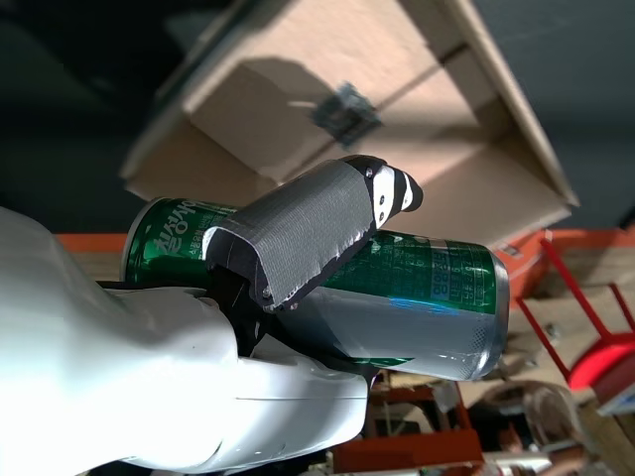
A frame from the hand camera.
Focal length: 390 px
farther from lens, pixel (431, 397) or pixel (570, 337): pixel (570, 337)
pixel (611, 453) to pixel (413, 97) straight line: 3.39 metres
measured depth of pixel (542, 347): 2.13 metres
estimated depth of pixel (611, 453): 2.62 metres
est. distance pixel (311, 89) to pixel (542, 347): 2.33 metres
camera range to pixel (100, 79): 0.27 metres
pixel (311, 89) depth from viewpoint: 0.27 metres
pixel (413, 97) depth value: 0.28 metres
